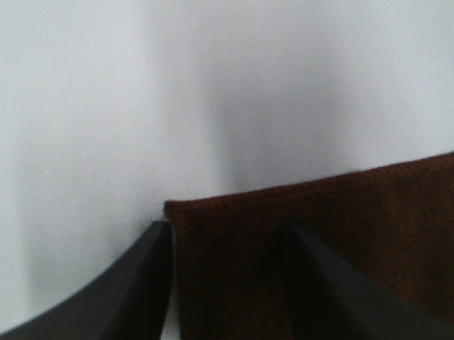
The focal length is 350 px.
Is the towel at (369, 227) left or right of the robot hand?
Right.
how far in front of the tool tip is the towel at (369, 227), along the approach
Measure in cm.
About 0.7 cm.
